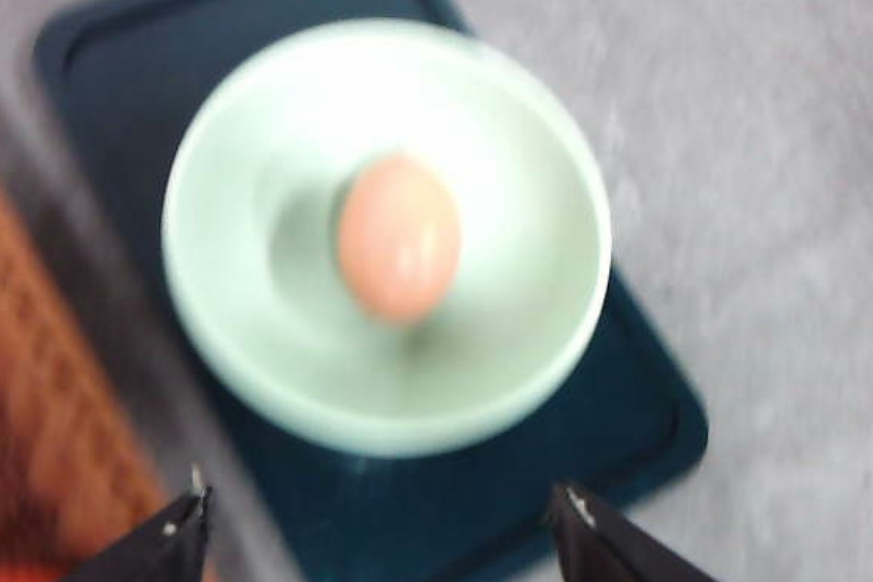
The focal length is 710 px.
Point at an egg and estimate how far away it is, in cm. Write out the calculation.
Location: (399, 229)
Opposite edges: (385, 321), (412, 157)
Apparent size = sqrt((412 - 385)**2 + (321 - 157)**2) = 166 px
Physical size ~ 6.4 cm
Depth = focal length * physical size / apparent size = 710 * 6.4 / 166 = 27.4 cm
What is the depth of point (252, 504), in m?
0.254
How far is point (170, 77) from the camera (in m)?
0.285
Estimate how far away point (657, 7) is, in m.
0.329
